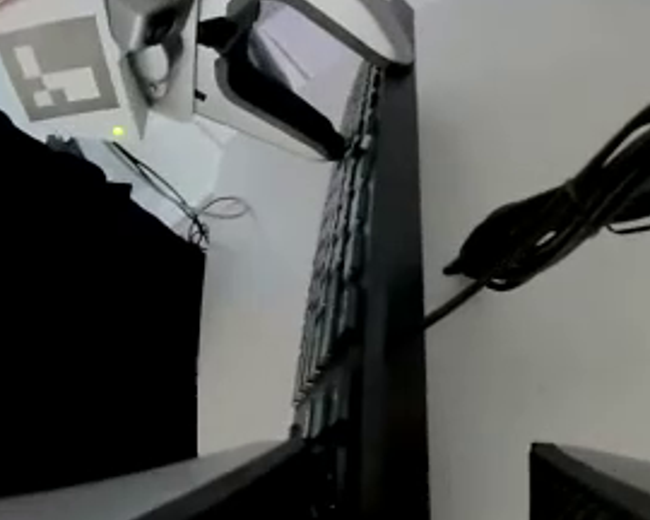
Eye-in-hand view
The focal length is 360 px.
In camera coordinates, the point at (439,489) has a depth of 13.6 cm.
The distance from the point at (612,275) to the point at (439,489) is 12.8 cm.
Weighing the point at (643,25) against the point at (528,338) for camera distance, the nearer is the point at (528,338).
The distance from the camera to the point at (634,10) comes out to 21.5 cm.
The point at (167,42) has a depth from the camera of 16.5 cm.
Measured from the camera, the point at (591,109) is 19.0 cm away.
